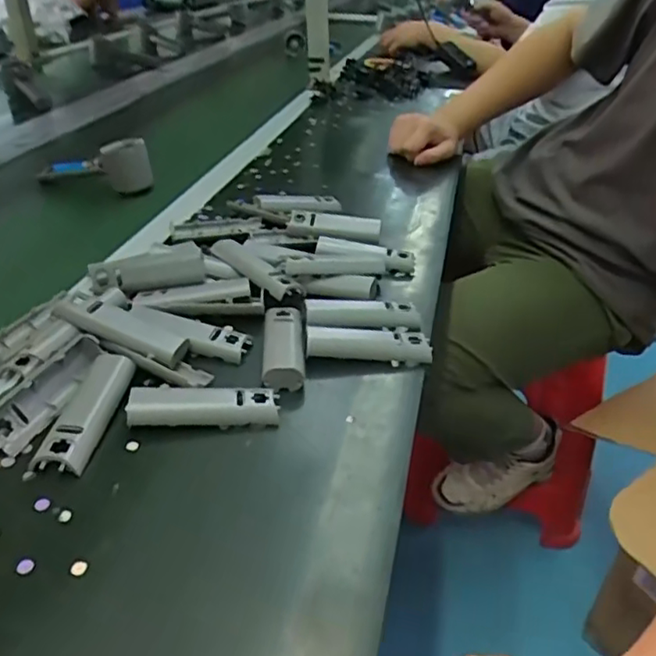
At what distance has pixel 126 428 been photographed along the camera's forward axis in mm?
428

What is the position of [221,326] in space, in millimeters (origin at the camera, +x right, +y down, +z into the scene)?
(-94, -1, 546)

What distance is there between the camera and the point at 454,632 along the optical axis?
1387 mm

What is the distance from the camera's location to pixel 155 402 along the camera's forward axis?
43.8cm

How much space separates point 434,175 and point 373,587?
2.400 feet

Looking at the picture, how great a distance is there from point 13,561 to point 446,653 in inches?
48.66

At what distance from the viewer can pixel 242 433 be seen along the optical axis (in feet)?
1.441

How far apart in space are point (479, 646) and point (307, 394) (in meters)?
1.172

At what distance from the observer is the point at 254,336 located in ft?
1.737

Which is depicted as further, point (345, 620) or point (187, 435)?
point (187, 435)

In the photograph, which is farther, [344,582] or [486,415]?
[486,415]

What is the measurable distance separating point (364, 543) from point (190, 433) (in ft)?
0.472

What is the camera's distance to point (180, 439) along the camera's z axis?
1.409ft

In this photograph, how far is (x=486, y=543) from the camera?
137.3 cm

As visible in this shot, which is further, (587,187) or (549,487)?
(549,487)

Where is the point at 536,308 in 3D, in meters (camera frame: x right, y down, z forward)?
(0.326, -0.030, 0.971)

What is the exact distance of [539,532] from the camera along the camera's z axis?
1357 millimetres

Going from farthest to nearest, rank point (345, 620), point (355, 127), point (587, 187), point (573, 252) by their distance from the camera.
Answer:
1. point (355, 127)
2. point (573, 252)
3. point (587, 187)
4. point (345, 620)

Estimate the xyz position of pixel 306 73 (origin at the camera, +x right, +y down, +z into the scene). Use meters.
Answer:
(-0.055, -0.653, 1.592)

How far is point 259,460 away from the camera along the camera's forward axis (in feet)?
1.384

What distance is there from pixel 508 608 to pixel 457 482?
0.396 m

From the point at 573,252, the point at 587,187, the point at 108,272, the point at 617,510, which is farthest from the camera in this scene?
the point at 573,252

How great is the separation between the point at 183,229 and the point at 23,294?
1.368ft
